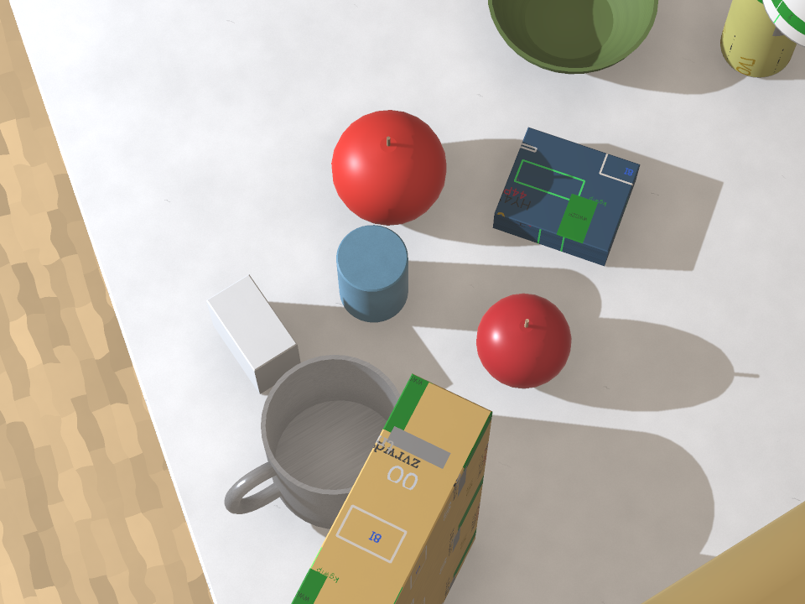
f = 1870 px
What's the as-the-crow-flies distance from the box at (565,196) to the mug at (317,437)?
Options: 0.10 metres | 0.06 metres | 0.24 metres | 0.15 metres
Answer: 0.24 metres
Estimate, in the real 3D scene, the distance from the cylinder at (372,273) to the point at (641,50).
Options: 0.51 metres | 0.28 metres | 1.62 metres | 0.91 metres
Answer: 0.28 metres
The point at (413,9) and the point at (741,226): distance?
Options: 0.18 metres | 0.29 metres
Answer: 0.29 metres
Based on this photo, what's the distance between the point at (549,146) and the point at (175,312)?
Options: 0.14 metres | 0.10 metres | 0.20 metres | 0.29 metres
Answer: 0.29 metres
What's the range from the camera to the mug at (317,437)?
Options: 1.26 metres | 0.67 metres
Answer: 1.26 metres
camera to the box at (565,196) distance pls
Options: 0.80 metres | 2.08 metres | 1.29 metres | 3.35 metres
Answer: 1.29 metres
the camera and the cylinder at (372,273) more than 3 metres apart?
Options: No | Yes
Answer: No
